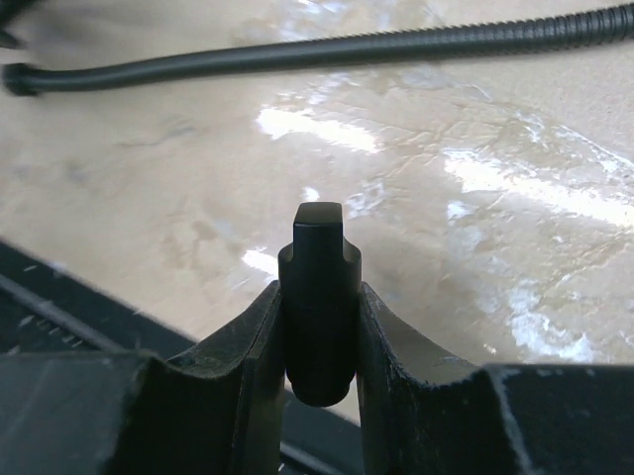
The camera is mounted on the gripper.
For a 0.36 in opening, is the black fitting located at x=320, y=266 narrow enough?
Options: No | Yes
No

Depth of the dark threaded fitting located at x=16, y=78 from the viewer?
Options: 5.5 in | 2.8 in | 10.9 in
10.9 in

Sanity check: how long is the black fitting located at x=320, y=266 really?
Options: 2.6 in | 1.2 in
2.6 in

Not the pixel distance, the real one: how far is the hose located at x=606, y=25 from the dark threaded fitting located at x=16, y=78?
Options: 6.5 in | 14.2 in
14.2 in

